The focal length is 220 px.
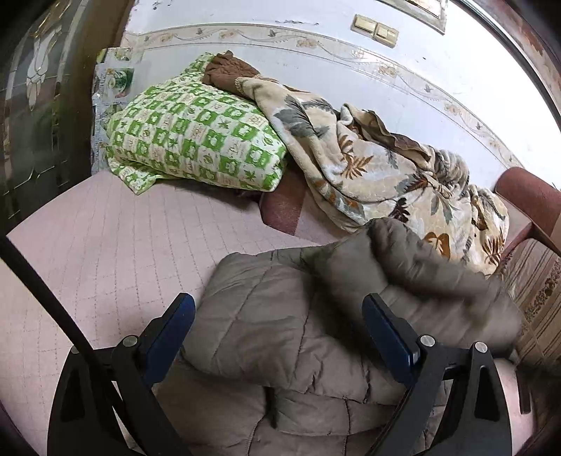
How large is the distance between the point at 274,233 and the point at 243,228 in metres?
0.078

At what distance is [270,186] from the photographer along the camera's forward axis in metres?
0.417

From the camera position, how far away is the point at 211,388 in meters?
0.158

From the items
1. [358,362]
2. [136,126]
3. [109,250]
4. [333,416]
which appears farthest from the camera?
[136,126]

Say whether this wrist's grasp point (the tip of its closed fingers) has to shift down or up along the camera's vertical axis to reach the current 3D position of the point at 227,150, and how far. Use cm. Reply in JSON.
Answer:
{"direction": "up", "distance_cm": 19.6}

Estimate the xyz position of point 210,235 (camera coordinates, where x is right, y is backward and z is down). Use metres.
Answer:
(-0.132, -0.402, 0.002)

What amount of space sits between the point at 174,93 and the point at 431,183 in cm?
73.3

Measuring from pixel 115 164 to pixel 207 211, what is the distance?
0.336 metres

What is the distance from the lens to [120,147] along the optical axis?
40.8cm

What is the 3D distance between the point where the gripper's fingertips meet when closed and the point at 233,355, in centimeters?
9.4

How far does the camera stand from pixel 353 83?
57.9 centimetres

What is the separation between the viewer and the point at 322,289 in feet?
0.884

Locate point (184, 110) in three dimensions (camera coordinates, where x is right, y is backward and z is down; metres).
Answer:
(-0.213, -0.392, -0.276)

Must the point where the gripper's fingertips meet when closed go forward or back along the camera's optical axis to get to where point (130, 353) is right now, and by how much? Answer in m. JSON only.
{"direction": "back", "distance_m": 0.074}

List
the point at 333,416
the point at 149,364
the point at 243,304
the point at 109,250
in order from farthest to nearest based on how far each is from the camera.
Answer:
the point at 109,250 → the point at 243,304 → the point at 333,416 → the point at 149,364

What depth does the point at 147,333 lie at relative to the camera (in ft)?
0.229

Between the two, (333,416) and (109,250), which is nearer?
(333,416)

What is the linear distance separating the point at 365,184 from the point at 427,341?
0.459m

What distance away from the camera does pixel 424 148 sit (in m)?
0.541

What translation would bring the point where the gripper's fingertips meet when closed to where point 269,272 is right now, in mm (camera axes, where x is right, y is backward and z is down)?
(-14, -150, 15)

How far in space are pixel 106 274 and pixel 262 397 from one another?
27.8 centimetres

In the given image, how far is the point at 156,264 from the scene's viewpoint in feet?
0.992

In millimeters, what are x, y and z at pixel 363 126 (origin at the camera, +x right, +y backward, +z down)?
(248, -549, -318)

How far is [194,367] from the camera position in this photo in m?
0.172

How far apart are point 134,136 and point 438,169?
87.5cm

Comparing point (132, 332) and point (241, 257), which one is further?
point (241, 257)

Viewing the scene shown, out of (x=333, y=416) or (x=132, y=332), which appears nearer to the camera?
(x=333, y=416)
